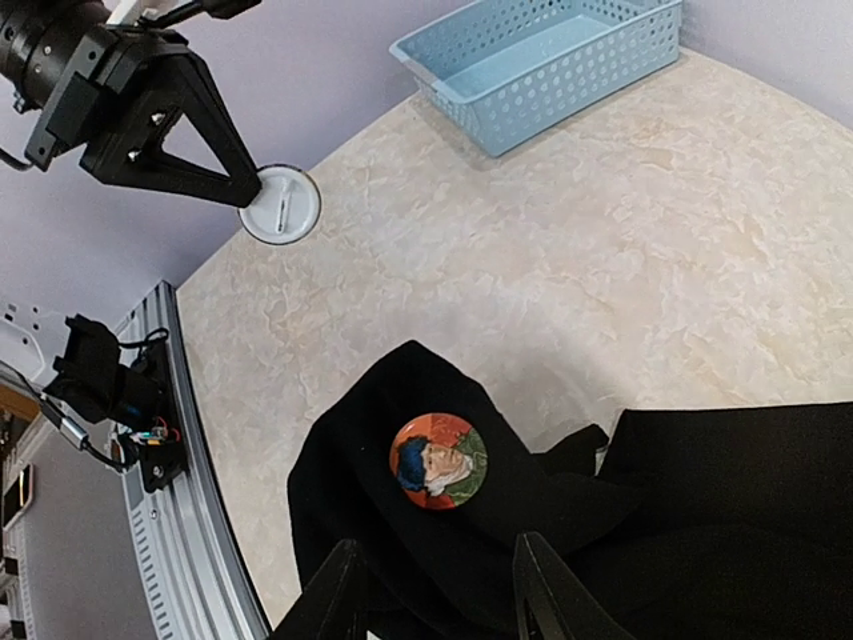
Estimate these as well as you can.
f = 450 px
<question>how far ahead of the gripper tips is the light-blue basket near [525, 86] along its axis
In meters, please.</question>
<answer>0.369 m</answer>
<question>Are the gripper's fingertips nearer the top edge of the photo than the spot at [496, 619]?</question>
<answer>yes</answer>
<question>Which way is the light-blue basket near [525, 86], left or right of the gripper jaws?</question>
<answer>right</answer>
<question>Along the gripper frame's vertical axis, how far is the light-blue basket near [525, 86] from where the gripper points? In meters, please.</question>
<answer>0.127 m up</answer>
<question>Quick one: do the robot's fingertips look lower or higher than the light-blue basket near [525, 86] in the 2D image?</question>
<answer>lower</answer>
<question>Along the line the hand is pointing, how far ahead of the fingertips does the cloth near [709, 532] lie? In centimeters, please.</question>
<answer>7.0 cm</answer>
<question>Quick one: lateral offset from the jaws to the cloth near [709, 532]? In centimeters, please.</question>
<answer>15.6 cm to the right</answer>
